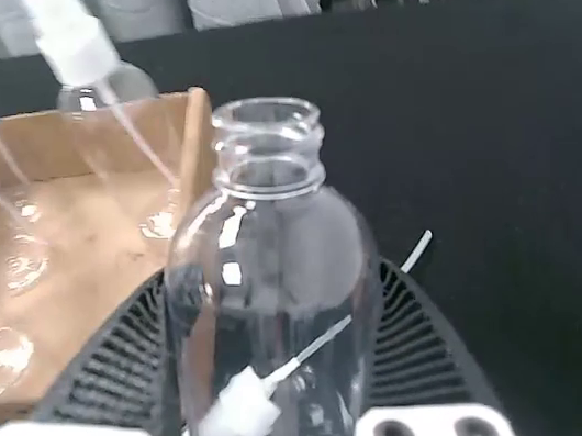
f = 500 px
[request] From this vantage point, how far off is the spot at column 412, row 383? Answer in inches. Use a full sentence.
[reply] The camera depth at the spot at column 412, row 383 is 3.7 inches.
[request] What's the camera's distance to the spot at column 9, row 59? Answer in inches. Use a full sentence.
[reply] The z-distance from the camera to the spot at column 9, row 59 is 16.4 inches.
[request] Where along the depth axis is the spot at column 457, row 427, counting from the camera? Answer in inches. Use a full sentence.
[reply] As far as I can tell, the spot at column 457, row 427 is 3.1 inches from the camera.
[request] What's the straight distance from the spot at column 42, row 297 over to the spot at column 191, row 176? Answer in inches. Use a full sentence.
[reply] The straight-line distance between the spot at column 42, row 297 and the spot at column 191, row 176 is 4.4 inches.
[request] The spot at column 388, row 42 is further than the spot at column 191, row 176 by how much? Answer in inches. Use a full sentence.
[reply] The depth of the spot at column 388, row 42 exceeds that of the spot at column 191, row 176 by 4.6 inches.
